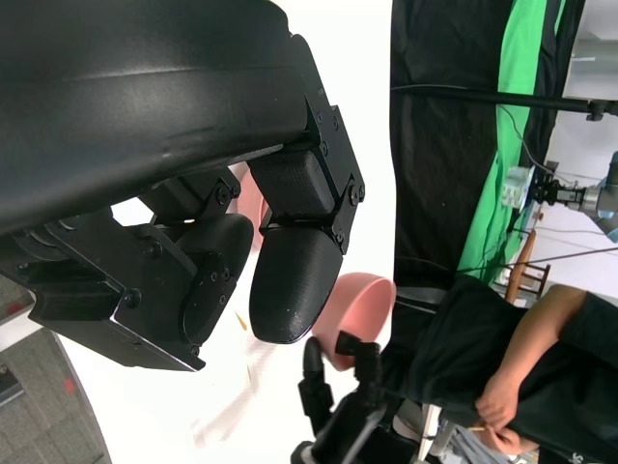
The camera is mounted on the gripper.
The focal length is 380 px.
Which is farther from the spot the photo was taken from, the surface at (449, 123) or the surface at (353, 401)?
the surface at (449, 123)
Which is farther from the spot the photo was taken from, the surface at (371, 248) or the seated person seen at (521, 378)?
the seated person seen at (521, 378)
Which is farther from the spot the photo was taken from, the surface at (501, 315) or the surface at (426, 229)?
the surface at (426, 229)
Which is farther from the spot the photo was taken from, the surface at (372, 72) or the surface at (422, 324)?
the surface at (422, 324)
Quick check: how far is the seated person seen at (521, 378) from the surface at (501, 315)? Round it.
roughly 15 centimetres
